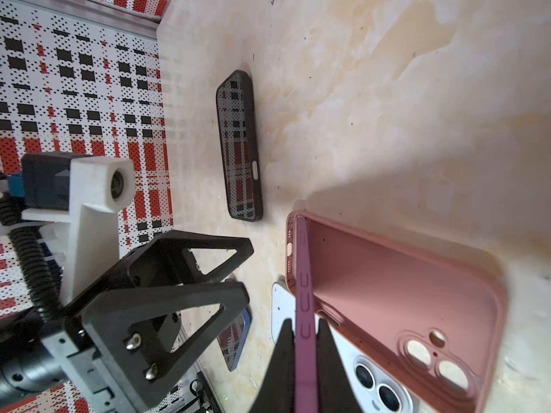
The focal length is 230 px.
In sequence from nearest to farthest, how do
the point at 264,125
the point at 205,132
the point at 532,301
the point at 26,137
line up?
1. the point at 532,301
2. the point at 264,125
3. the point at 205,132
4. the point at 26,137

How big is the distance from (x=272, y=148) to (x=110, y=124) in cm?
54.5

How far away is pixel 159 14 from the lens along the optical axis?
1.867 feet

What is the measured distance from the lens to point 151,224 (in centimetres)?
67.0

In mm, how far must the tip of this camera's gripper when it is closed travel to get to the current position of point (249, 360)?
284

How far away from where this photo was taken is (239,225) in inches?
12.18

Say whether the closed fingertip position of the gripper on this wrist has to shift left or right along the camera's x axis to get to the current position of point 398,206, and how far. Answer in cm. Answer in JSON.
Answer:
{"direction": "right", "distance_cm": 6.3}

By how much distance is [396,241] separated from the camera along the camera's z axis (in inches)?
5.16

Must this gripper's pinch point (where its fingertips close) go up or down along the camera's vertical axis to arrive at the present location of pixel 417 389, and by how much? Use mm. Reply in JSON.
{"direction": "down", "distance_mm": 47}

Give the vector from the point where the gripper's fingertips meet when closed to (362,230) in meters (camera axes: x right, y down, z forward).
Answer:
(0.050, -0.034, 0.055)

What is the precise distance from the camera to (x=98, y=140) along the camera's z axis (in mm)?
581

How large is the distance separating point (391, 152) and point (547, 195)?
0.067 meters

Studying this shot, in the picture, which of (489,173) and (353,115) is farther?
(353,115)

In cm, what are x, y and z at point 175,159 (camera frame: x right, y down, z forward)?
(-22.0, -9.9, 54.2)

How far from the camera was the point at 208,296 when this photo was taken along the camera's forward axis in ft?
0.477

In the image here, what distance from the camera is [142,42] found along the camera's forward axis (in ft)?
1.957

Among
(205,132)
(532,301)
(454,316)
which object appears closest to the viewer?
(532,301)

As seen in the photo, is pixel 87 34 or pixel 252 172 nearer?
pixel 252 172

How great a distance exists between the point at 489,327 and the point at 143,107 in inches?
28.83

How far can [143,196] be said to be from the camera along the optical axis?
650mm

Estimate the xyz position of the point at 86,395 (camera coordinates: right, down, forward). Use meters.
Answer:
(-0.105, 0.099, 0.144)

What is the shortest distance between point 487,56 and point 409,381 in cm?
15.9

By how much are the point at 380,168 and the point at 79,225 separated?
183mm

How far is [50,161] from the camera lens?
14.4cm

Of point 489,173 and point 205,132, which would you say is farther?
point 205,132

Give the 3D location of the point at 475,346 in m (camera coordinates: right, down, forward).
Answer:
(0.097, 0.064, 0.104)

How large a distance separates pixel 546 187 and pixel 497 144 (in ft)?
0.075
